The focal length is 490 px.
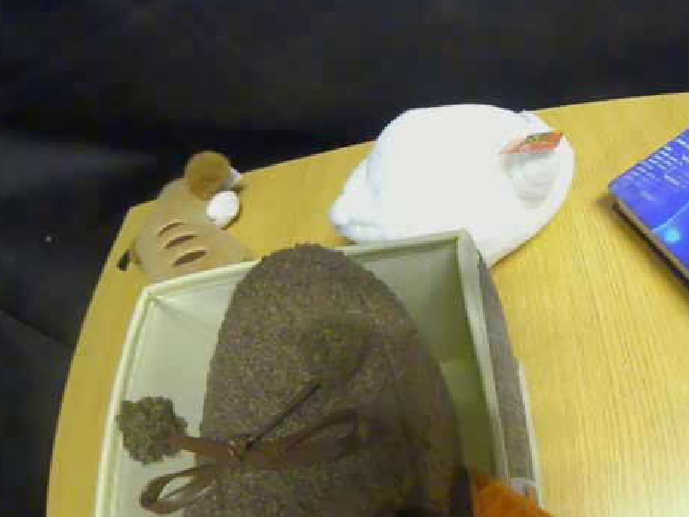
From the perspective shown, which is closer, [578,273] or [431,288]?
[431,288]

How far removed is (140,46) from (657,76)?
0.636 meters

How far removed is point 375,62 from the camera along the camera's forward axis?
514 mm

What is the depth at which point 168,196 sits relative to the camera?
1.810 feet

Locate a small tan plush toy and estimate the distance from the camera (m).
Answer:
(185, 224), 0.487 m

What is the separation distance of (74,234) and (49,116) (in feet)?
0.812

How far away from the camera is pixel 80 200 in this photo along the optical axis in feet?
2.272

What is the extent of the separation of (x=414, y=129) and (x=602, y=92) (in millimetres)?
358

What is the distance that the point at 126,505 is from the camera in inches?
8.28

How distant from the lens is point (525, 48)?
1.573ft

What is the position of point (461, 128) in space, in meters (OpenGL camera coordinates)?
(0.075, 0.101, -0.309)

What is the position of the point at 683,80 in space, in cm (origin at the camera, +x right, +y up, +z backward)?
(42.2, 27.7, -47.7)

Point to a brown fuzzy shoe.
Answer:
[319,394]

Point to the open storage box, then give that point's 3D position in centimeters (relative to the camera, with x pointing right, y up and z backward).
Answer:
[141, 348], at (-12.0, -5.7, -26.3)

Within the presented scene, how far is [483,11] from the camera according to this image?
0.448 m

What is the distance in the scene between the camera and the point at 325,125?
0.591 meters

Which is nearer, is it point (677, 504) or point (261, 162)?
point (677, 504)

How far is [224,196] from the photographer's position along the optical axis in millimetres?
549

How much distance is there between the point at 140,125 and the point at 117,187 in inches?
5.36
